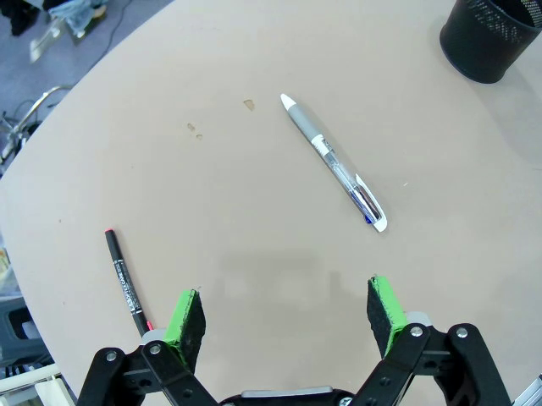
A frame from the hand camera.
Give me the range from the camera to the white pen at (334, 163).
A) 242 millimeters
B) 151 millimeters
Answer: A)
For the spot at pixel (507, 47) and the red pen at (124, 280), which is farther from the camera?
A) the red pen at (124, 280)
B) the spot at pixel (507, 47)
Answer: A)
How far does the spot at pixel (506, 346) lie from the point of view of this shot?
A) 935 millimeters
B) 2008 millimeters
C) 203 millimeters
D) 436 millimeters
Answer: C)
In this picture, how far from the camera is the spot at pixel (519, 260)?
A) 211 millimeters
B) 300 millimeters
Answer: A)
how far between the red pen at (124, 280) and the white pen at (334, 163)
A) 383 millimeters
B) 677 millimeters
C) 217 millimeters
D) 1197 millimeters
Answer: C)
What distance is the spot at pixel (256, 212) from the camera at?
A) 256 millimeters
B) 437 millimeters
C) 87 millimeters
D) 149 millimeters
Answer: A)
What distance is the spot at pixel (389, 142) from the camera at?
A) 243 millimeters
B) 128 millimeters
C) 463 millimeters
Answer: A)
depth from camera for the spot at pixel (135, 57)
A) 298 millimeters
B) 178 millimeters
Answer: A)
